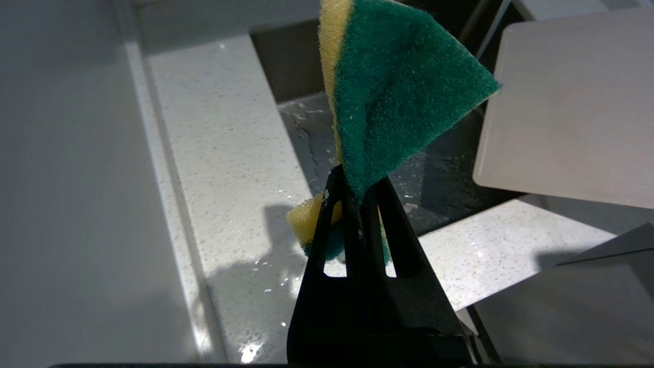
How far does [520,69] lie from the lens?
468 millimetres

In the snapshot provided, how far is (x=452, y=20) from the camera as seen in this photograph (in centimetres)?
71.7
